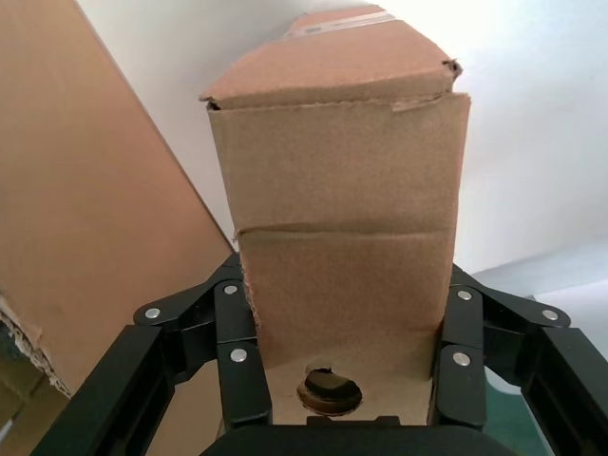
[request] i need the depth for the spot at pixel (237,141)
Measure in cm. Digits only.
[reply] 8.6
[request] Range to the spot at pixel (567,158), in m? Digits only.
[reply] 0.296
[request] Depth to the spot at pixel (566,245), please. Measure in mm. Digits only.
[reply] 340
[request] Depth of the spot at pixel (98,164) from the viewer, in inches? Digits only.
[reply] 10.0
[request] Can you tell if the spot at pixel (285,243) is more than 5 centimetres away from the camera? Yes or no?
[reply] Yes.
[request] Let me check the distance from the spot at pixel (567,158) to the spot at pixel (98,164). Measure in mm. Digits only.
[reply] 320
